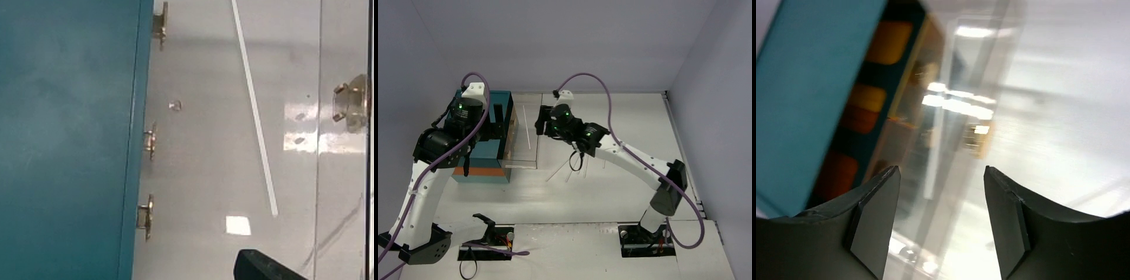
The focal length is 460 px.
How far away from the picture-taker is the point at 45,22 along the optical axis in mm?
288

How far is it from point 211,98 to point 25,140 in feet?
0.962

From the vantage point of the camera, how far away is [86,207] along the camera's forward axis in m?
0.263

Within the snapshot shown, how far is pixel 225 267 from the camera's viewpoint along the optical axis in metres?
0.488

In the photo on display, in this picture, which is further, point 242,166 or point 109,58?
point 242,166

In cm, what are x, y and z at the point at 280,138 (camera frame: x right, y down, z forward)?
(10.0, 0.0, 52.9)

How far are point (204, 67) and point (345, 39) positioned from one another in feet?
0.534

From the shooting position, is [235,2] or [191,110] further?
[235,2]

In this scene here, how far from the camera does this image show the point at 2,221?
256 mm

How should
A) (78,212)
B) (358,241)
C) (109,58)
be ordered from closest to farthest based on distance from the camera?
(78,212) < (109,58) < (358,241)

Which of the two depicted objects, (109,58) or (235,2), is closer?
(109,58)

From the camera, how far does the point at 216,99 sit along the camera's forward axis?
532 mm

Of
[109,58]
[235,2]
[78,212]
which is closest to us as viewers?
[78,212]

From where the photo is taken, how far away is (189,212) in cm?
49.9

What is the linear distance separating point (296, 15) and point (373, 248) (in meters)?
0.273

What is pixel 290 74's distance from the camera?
1.800ft

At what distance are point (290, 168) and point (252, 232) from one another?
0.082 meters

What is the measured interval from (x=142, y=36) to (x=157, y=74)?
0.792 ft

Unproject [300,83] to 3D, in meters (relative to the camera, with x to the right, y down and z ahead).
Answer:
(0.124, -0.061, 0.547)

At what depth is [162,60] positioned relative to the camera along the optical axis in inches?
21.14

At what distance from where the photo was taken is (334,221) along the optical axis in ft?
1.682

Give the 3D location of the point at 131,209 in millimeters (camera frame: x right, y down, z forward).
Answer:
(-32, 40, 264)
